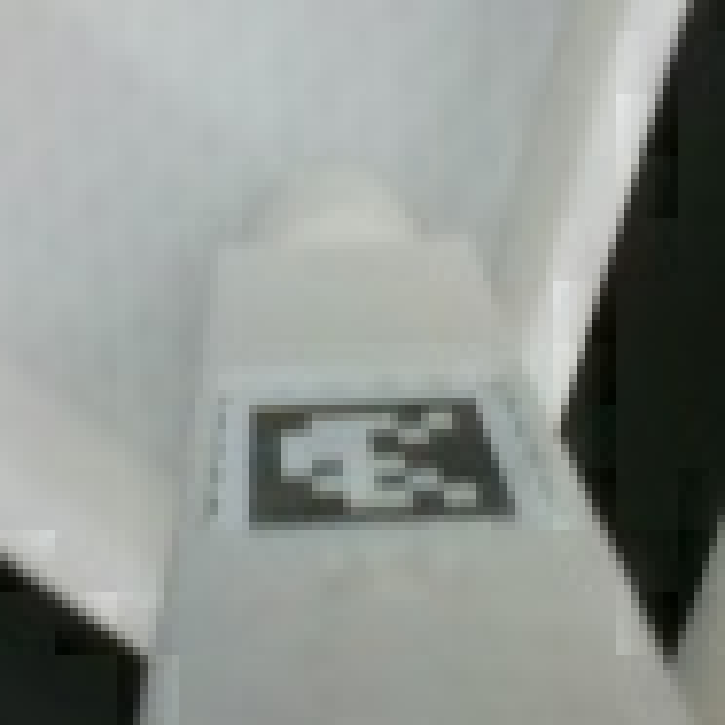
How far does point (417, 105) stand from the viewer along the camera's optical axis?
18.1 centimetres

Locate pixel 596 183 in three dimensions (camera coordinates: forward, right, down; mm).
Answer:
(156, 29, -13)

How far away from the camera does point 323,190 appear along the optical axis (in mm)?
177

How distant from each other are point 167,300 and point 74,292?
0.045ft

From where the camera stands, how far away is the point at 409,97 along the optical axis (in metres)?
0.181

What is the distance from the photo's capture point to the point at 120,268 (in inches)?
7.14

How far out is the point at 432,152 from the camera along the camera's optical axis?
7.17 inches

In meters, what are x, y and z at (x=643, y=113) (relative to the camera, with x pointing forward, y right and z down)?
(0.155, 0.035, -0.018)

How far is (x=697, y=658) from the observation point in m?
0.190

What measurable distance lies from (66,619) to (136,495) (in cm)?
2.2

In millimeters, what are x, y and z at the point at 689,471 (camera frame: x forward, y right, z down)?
(192, 51, 10)

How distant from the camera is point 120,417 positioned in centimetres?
18.4

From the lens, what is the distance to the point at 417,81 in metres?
0.181

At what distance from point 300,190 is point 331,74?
0.035ft

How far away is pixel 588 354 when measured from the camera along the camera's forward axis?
7.43 inches
